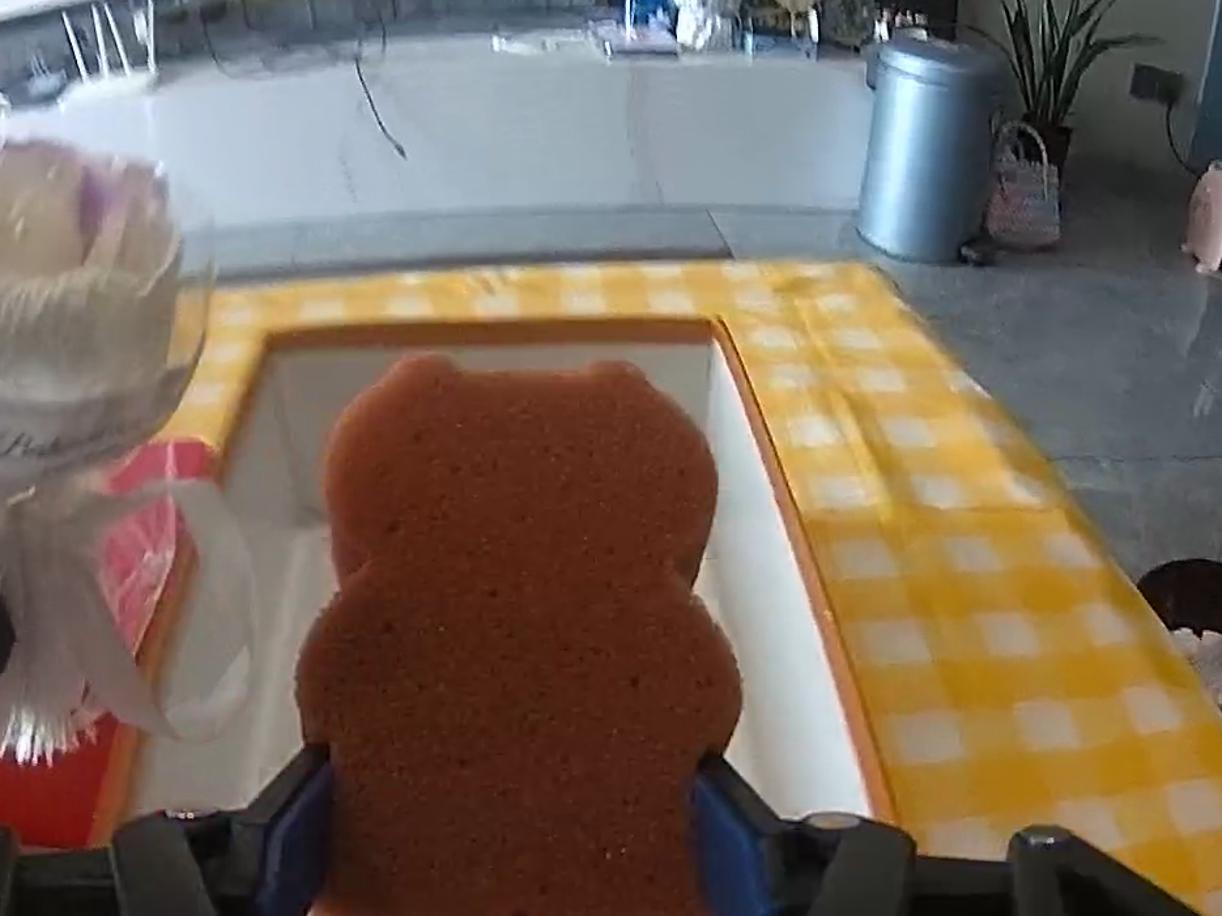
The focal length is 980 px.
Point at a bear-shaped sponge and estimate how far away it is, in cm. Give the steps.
Location: (519, 654)
Edges: (301, 658), (735, 658)
Span in the image = 735 - 301 = 434 px
Physical span ≈ 5.9 cm
Depth = focal length · physical span / span in the image = 980 · 5.9 / 434 = 13.3 cm
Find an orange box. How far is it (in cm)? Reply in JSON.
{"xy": [804, 562], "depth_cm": 31.4}
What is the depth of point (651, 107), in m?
1.663
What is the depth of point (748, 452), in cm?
38.1
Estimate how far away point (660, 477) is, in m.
0.135
